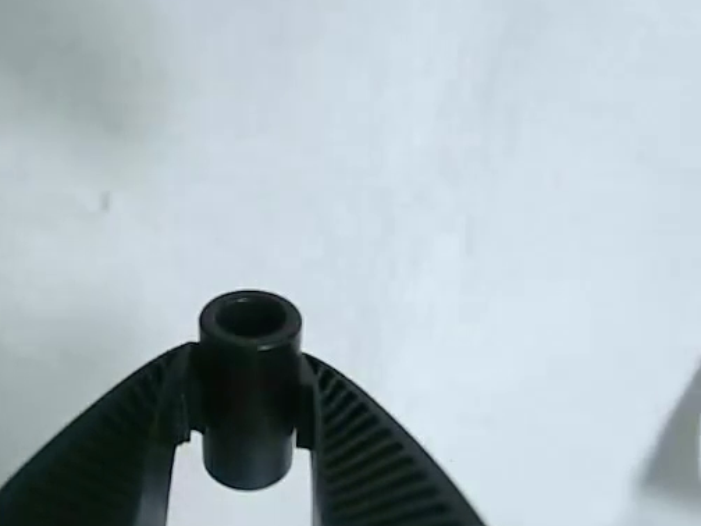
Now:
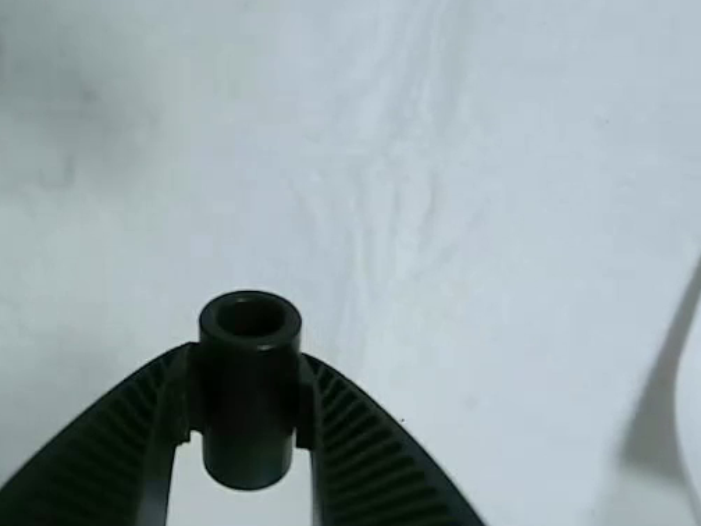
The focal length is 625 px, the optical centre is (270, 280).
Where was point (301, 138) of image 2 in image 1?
[340, 172]
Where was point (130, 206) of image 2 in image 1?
[170, 236]
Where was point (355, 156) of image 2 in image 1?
[394, 190]
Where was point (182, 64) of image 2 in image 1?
[223, 100]
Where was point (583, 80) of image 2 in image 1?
[630, 116]
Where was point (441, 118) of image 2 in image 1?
[482, 154]
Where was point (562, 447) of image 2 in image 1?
[588, 466]
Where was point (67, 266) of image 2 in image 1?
[110, 292]
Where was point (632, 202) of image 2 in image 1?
[672, 237]
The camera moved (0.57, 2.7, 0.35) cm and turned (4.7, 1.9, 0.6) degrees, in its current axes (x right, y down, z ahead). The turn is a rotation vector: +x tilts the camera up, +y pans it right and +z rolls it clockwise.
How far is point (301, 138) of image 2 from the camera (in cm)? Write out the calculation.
Match in image 1: (340, 172)
Lens distortion: small
With the camera's turn undone = (340, 172) rotated by (-4.7, -1.9, -0.6) degrees = (318, 224)
Disparity in y = 224 - 138 = 86 px
Pixels from centre = 224 - 280 = -56 px
Depth = (focal length × move down - pixels from centre × move ahead) / disparity = (625 × 2.7 - (-56) × 0.35) / 86 = (1687.5 - (-19.6)) / 86 = 1707.1 / 86 = 19.8 cm
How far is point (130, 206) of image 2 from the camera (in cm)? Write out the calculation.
Match in image 1: (170, 236)
Lens distortion: small
With the camera's turn undone = (170, 236) rotated by (-4.7, -1.9, -0.6) degrees = (149, 288)
Disparity in y = 288 - 206 = 82 px
Pixels from centre = 288 - 280 = 8 px
Depth = (focal length × move down - pixels from centre × move ahead) / disparity = (625 × 2.7 - 8 × 0.35) / 82 = (1687.5 - 2.8) / 82 = 1684.7 / 82 = 20.5 cm
